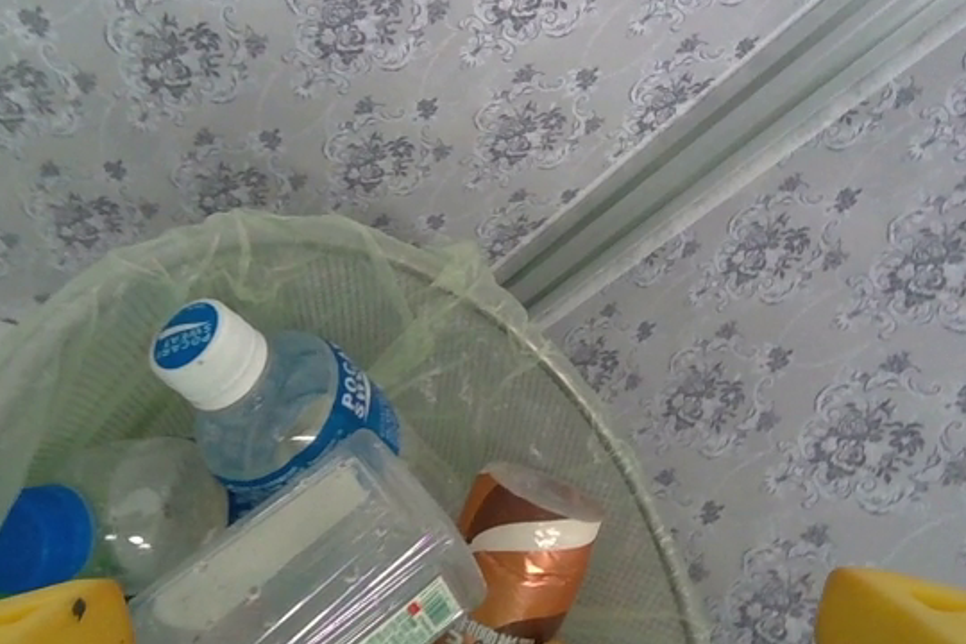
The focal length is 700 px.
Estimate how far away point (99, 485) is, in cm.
23.3
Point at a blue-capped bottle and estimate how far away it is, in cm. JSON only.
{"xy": [276, 398], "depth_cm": 23.1}
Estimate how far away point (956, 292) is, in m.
0.303
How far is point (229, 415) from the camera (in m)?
0.225
